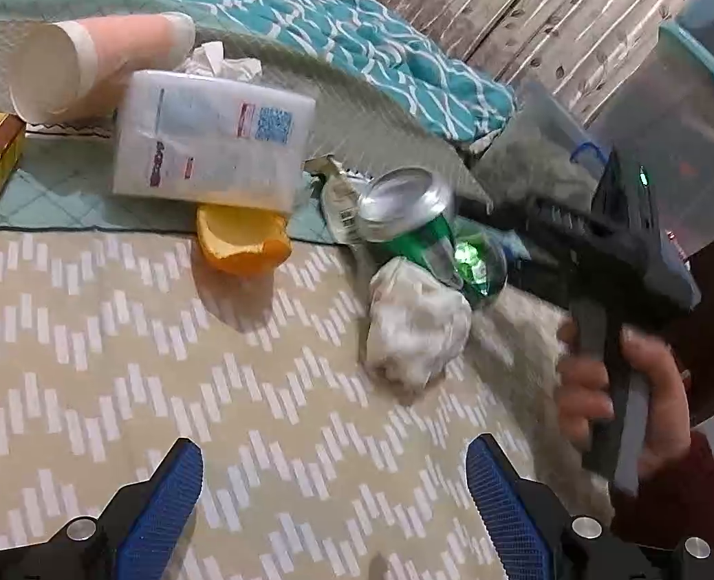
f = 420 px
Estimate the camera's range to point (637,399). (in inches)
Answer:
That's 8.4 in.
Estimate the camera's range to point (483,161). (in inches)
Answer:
That's 28.7 in.
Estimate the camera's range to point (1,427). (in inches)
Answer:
That's 3.7 in.
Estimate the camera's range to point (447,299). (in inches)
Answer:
That's 8.7 in.
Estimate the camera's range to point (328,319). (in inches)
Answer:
That's 8.7 in.
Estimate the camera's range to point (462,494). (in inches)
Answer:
That's 7.8 in.
